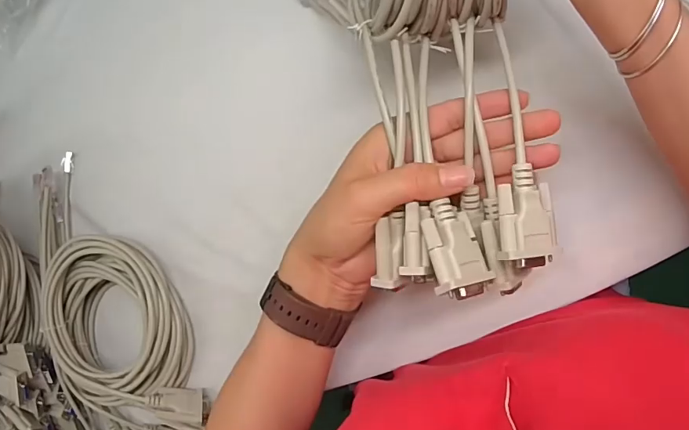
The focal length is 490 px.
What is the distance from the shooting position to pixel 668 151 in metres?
0.261

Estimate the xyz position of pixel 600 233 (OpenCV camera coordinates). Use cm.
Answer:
(20.2, 1.9, 34.5)

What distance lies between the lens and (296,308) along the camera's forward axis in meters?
0.295

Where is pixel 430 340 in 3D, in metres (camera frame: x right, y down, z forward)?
(0.066, 0.099, 0.364)

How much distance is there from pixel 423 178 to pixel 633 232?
0.215m

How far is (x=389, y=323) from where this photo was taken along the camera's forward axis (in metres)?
0.375

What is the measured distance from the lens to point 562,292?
0.348 m

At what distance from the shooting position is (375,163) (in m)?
0.267

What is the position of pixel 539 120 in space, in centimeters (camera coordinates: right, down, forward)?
(10.6, -5.0, 24.4)

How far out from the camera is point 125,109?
17.64 inches

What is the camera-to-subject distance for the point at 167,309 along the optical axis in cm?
39.1

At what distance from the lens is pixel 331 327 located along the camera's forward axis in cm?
29.8

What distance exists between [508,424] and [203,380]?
0.302 metres

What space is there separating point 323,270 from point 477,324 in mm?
141

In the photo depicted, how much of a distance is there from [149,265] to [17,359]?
0.168 meters

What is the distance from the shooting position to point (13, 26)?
19.43 inches
